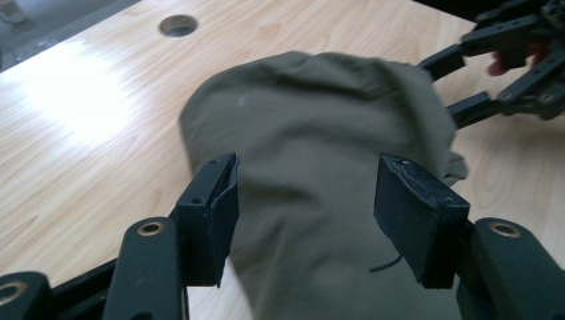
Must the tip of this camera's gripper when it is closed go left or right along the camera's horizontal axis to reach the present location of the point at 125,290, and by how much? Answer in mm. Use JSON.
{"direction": "left", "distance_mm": 39}

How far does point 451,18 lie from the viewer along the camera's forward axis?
396 millimetres

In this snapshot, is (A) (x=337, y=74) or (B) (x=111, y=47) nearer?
(A) (x=337, y=74)

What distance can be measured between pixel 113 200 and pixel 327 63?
0.199m

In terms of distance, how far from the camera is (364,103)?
0.631 ft

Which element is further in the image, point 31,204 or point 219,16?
point 219,16

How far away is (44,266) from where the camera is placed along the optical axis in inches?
8.12

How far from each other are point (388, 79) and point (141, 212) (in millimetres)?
208

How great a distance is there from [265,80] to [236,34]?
194 mm

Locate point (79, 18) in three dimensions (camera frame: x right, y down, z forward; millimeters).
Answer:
(-1066, -745, 1503)

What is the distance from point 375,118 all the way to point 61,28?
72.20 inches

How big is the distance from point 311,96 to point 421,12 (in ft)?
1.025

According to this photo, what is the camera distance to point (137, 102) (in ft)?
0.970

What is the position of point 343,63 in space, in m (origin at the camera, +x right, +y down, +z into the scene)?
(0.040, -0.064, 0.190)

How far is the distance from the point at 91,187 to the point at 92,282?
21.3 cm

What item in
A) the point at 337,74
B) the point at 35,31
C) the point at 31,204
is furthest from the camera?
the point at 35,31

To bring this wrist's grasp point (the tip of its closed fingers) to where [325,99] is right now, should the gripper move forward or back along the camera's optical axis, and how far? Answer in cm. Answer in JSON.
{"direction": "forward", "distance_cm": 8.3}

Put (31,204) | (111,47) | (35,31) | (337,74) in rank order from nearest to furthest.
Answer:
(337,74) → (31,204) → (111,47) → (35,31)

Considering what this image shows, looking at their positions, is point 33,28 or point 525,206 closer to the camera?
point 525,206

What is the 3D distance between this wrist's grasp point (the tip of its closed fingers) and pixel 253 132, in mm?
89

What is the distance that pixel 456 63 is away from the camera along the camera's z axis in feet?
0.838

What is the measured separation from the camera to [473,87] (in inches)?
12.70

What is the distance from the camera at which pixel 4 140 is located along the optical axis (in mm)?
266

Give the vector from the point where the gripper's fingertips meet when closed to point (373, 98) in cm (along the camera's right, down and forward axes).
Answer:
(5.0, -4.8, 7.6)

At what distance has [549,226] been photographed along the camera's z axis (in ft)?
0.777

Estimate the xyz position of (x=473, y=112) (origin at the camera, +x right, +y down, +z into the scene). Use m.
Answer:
(0.146, -0.036, 0.219)

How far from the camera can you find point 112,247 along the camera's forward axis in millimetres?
215
